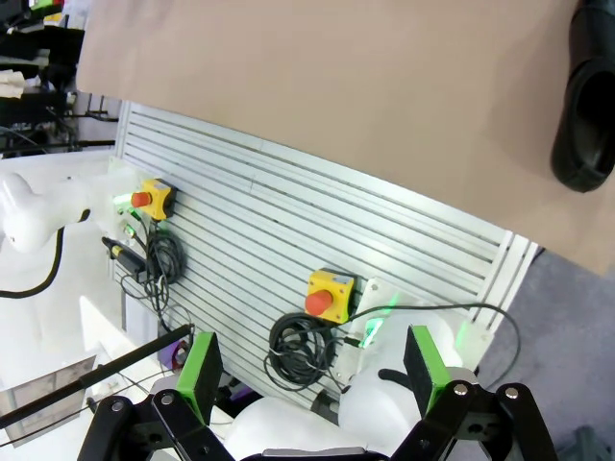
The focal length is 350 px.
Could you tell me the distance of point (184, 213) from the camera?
0.81 m

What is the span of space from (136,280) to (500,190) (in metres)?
0.91

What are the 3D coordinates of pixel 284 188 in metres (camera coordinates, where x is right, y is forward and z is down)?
(-0.041, 0.661, -0.094)

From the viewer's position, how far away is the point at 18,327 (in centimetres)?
150.3

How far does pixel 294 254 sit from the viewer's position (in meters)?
0.68

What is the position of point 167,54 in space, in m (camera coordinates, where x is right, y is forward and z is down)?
(-0.263, 0.563, -0.349)

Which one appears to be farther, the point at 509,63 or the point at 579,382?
the point at 579,382

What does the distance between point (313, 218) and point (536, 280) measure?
3.228ft

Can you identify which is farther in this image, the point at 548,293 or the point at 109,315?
the point at 109,315

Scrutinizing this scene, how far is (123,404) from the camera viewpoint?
85mm

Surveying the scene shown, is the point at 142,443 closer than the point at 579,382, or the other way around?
the point at 142,443

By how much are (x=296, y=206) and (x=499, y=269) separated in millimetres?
379

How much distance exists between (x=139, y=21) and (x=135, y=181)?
419mm

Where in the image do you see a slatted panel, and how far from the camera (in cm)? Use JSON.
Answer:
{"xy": [289, 241], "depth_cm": 68.1}

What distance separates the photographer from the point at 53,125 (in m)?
2.63

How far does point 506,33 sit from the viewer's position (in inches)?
12.35

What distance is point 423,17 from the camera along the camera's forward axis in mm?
357

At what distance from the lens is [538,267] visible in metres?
1.09
